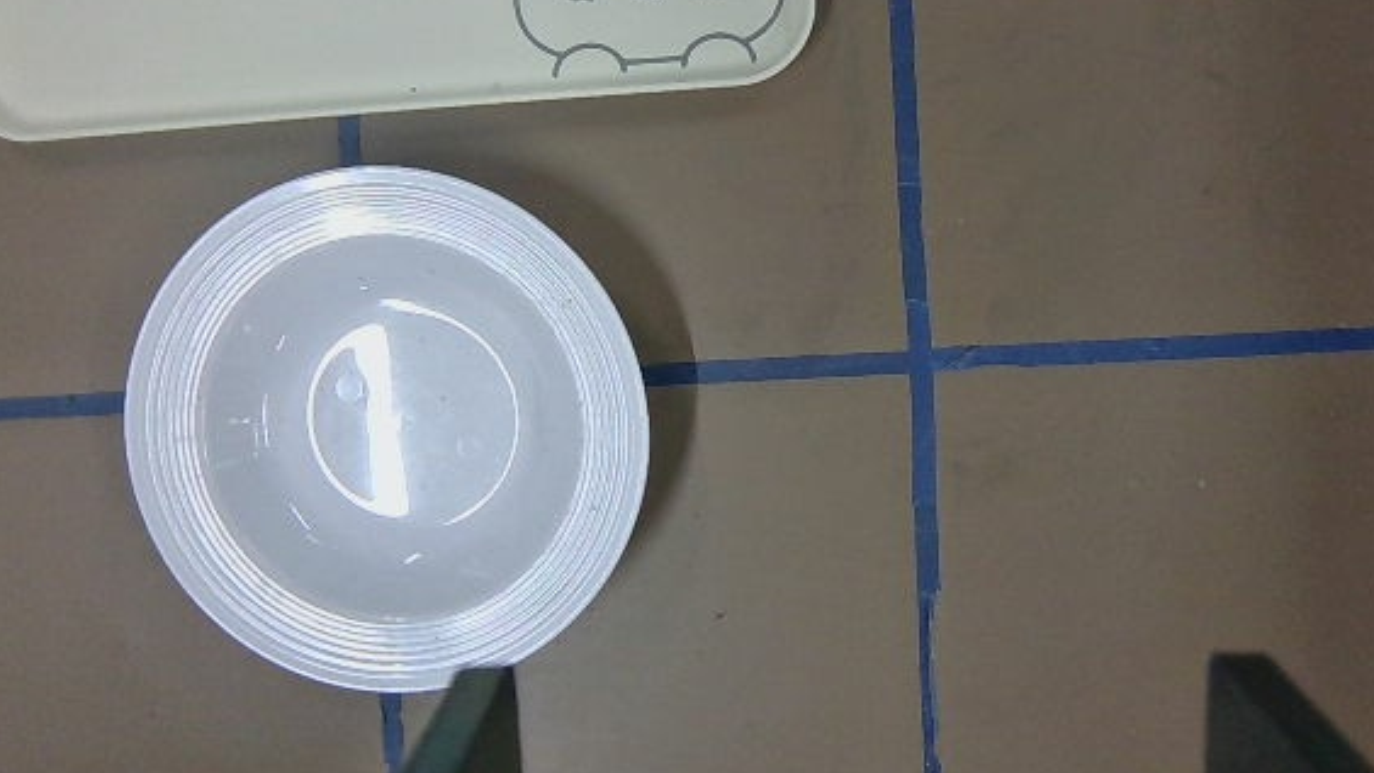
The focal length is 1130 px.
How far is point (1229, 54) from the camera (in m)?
0.48
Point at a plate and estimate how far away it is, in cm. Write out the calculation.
Location: (385, 424)
Edge pixels: (386, 168), (386, 689)
Apparent size = 689 − 168 = 521 px
Real size ≈ 22.2 cm
Depth = focal length × real size / apparent size = 1130 × 22.2 / 521 = 48.1 cm
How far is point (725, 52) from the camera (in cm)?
48.7
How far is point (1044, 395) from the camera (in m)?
0.49
